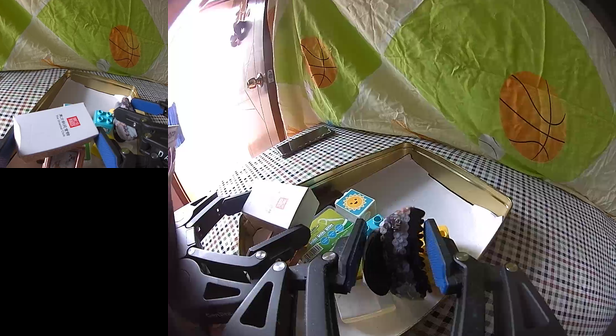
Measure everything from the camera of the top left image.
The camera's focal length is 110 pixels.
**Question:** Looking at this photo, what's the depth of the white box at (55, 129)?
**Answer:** 90 mm, roughly.

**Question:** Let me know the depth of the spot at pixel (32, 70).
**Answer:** The depth is 379 mm.

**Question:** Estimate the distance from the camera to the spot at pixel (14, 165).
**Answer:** Its depth is about 98 mm.

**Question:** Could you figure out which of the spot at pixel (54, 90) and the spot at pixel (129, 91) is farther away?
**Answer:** That's the spot at pixel (129, 91).

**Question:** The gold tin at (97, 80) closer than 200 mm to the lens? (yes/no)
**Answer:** No

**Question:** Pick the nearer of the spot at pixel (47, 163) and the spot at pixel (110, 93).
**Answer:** The spot at pixel (47, 163) is closer.

